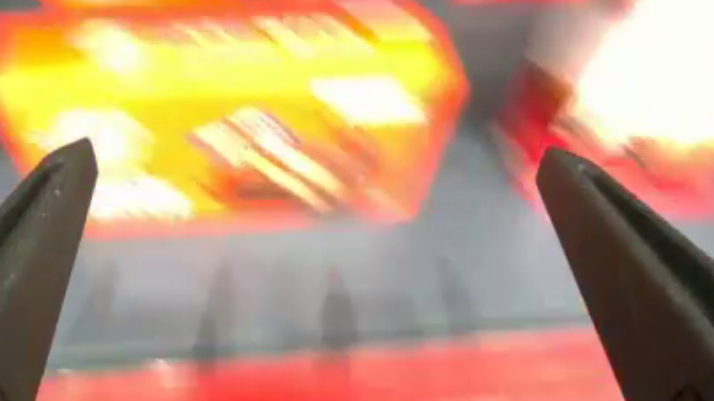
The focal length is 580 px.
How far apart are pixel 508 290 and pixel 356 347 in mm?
85

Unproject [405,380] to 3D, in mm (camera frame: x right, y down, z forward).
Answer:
(22, 83, 279)

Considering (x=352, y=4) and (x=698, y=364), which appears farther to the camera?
(x=352, y=4)

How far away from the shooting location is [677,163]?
1.074 feet

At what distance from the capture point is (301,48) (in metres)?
0.231

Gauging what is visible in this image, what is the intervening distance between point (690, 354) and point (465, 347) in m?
0.210

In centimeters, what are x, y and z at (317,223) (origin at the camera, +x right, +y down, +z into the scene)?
(-2.2, 1.2, 31.0)

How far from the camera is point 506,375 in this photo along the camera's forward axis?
0.289 metres

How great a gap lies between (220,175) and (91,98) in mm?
75

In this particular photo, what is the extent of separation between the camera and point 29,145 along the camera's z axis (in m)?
0.225

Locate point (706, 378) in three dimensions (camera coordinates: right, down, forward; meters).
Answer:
(0.045, 0.023, 0.083)

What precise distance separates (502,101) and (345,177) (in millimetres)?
137

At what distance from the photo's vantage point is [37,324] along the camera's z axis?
92 millimetres

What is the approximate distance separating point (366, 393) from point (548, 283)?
0.111 meters

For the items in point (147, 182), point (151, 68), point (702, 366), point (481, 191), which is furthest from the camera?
point (481, 191)

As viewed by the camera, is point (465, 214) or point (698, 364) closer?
point (698, 364)

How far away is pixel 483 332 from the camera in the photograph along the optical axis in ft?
0.970

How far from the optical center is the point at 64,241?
0.105 meters

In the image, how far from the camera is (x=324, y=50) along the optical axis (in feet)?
0.765

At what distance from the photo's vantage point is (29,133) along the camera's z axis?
22.0cm

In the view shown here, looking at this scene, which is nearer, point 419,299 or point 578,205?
point 578,205

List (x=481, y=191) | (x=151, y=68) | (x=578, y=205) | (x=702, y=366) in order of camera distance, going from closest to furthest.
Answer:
(x=702, y=366) < (x=578, y=205) < (x=151, y=68) < (x=481, y=191)

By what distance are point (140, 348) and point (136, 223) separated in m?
0.066
